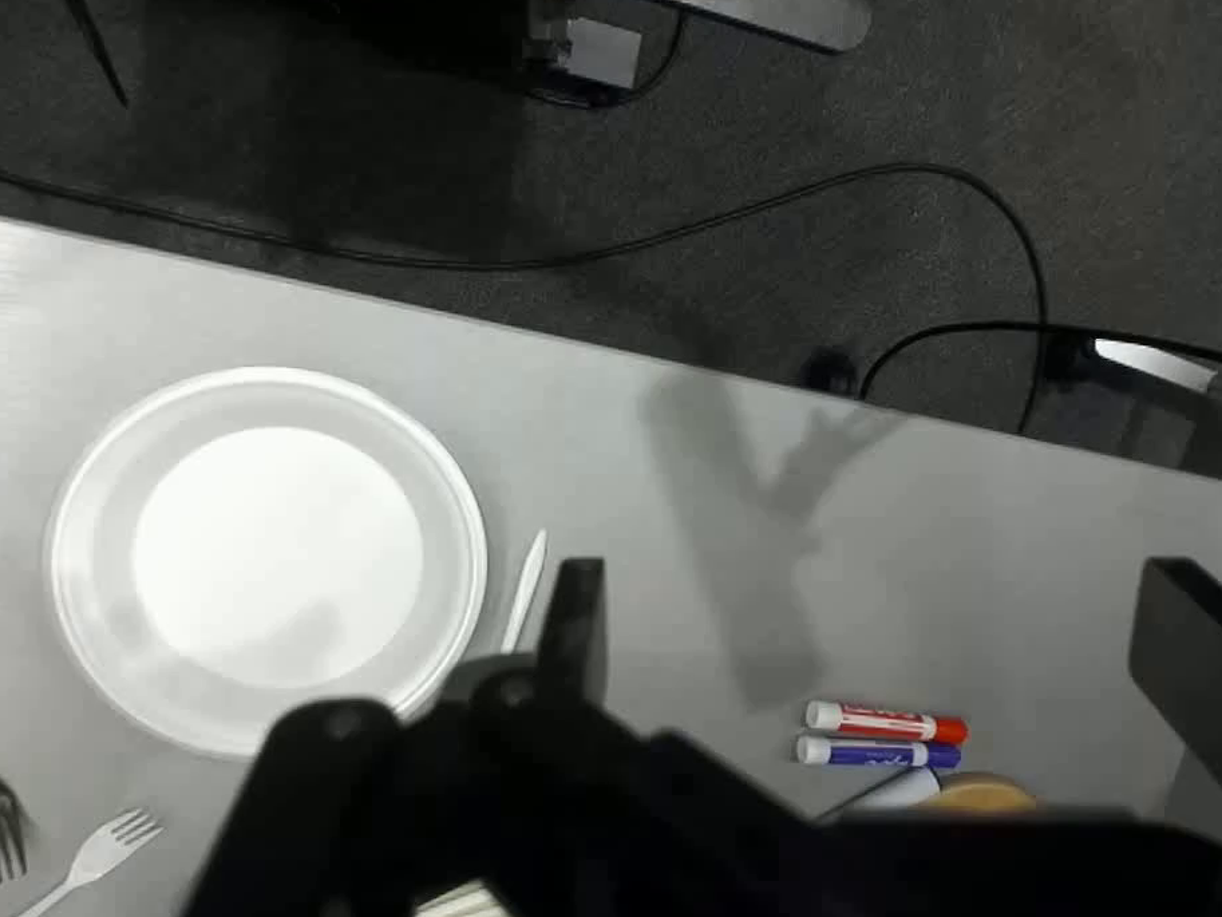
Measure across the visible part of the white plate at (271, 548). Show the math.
Real span ≈ 22.2 cm
Edges: (55, 605), (476, 506)
Span in the image = √((476 − 55)² + (605 − 506)²) = 432 px
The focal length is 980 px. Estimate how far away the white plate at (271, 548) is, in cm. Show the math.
Distance = focal length × real span ÷ span in the image = 980 × 22.2 ÷ 432 = 50.4 cm
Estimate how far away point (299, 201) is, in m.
1.204
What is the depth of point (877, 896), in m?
0.076
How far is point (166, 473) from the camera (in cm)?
52.8
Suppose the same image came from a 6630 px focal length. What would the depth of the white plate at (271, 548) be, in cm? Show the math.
Distance = focal length × real span ÷ span in the image = 6630 × 22.2 ÷ 432 = 340.7 cm
